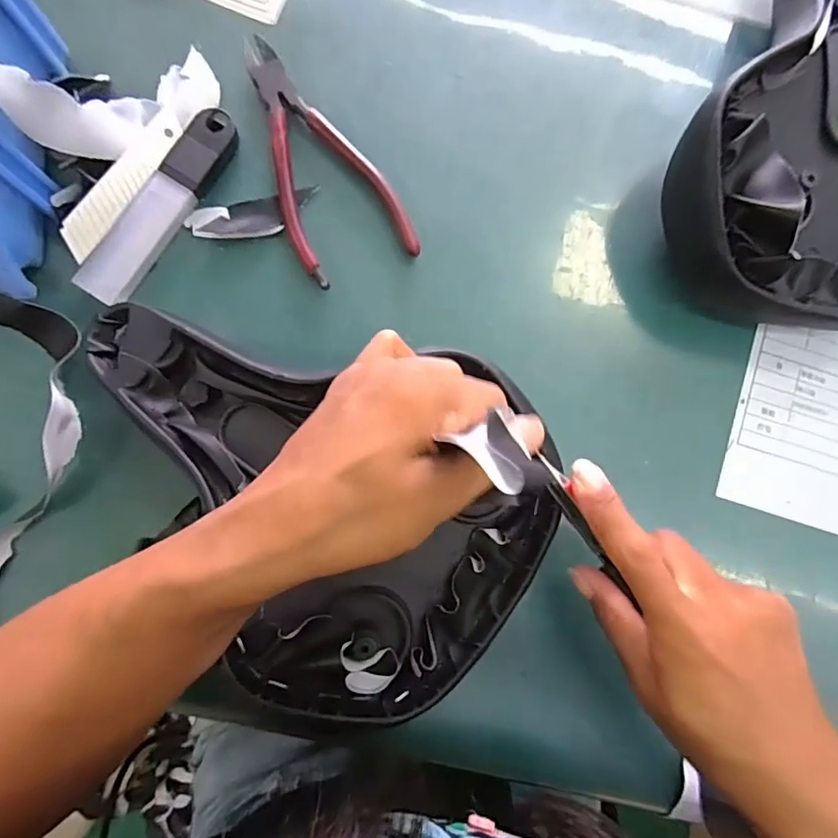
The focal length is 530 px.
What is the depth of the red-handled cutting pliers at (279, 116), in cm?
31.2
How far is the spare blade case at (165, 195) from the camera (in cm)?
30.1
